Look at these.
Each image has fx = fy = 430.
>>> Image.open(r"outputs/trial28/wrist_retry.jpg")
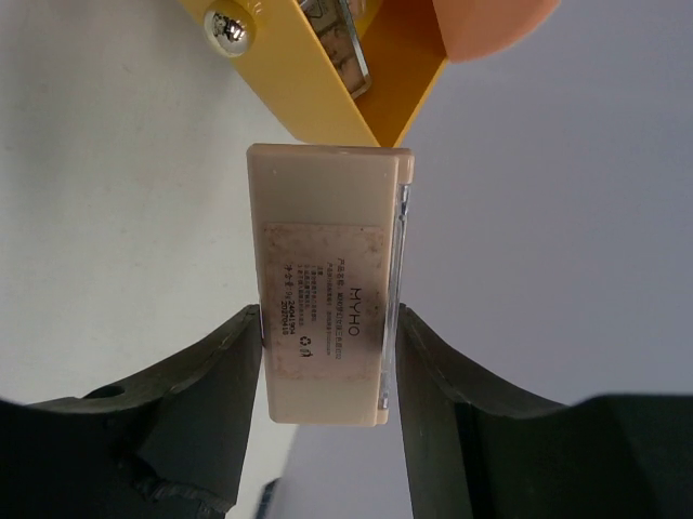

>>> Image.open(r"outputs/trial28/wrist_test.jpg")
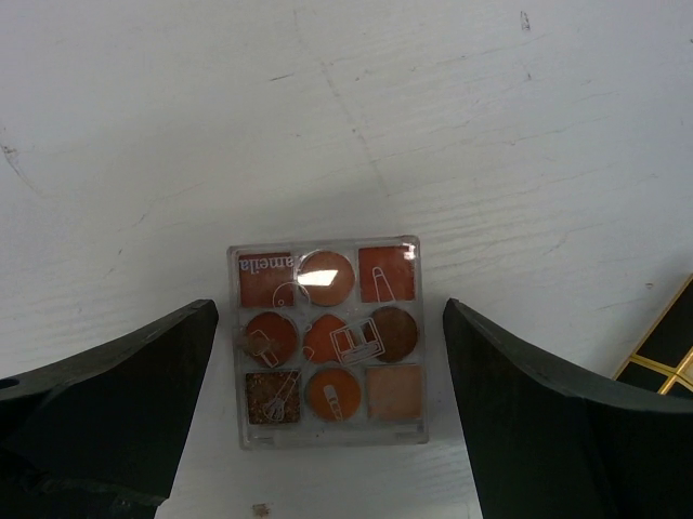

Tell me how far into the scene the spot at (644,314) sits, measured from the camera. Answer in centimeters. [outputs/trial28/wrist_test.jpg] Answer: 14.7 cm
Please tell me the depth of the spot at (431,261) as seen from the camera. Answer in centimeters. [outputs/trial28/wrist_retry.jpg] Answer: 53.3 cm
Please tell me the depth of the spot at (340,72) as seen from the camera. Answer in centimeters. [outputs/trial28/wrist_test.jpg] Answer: 14.9 cm
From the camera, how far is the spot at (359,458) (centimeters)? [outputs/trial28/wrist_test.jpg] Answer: 15.1 cm
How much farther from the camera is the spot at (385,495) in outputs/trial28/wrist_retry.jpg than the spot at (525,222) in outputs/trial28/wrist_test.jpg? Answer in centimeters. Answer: 41.9 cm
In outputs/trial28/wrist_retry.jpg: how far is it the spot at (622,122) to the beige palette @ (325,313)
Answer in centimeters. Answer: 43.4 cm
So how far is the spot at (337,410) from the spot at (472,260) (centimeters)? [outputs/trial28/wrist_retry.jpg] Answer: 39.3 cm
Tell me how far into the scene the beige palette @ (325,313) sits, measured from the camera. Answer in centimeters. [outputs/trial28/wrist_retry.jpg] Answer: 13.1 cm
